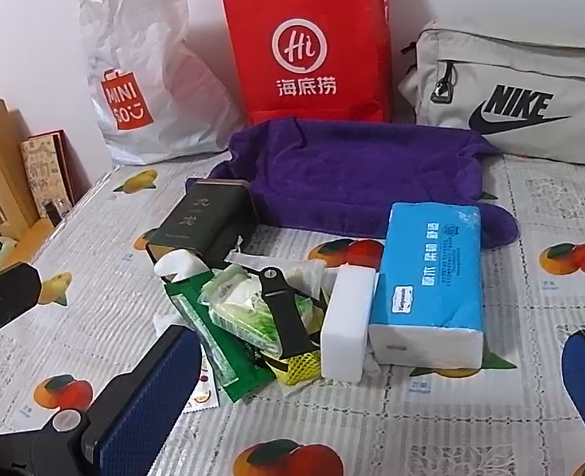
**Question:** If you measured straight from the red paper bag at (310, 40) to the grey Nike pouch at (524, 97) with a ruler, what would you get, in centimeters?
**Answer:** 31.6

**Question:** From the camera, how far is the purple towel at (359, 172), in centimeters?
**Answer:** 57.3

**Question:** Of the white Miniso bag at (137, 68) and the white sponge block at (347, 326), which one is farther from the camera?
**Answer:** white Miniso bag

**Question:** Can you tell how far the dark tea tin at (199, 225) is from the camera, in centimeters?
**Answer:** 44.3

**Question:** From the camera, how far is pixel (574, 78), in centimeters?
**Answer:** 46.0

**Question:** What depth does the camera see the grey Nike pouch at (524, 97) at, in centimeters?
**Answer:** 49.4

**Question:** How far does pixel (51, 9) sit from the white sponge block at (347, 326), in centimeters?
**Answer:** 93.9

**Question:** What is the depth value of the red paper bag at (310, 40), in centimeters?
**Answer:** 57.2

